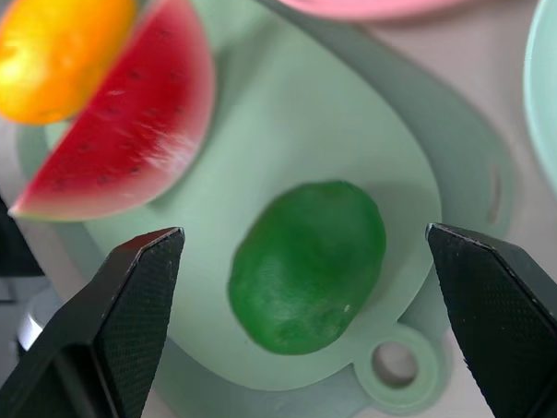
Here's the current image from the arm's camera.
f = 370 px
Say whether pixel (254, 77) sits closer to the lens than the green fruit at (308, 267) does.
no

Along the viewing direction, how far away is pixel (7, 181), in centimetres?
27.5 centimetres

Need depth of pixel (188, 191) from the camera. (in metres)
0.212 metres

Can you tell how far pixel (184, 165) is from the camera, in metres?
0.213 metres

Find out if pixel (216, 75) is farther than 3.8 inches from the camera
yes

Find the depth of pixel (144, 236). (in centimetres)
8.8 centimetres

